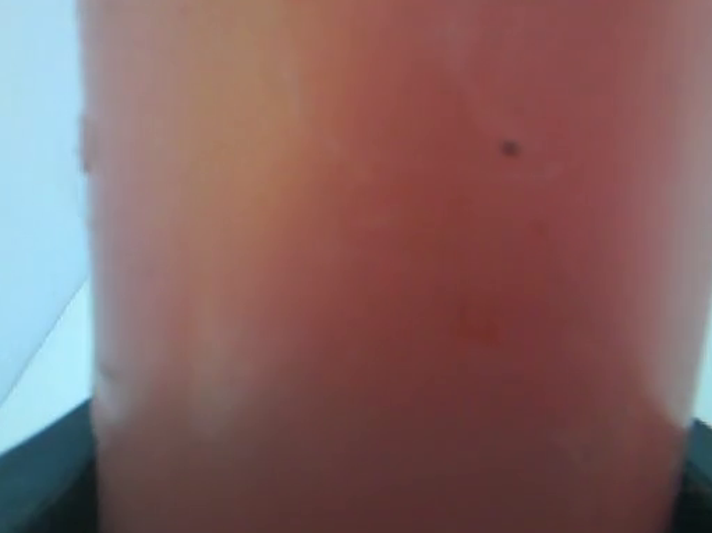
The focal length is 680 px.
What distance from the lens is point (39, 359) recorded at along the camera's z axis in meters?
0.427

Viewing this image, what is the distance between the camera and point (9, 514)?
2.76 inches

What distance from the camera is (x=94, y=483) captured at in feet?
0.265

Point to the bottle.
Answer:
(396, 285)

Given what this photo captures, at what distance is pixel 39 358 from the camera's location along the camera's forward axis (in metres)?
0.427
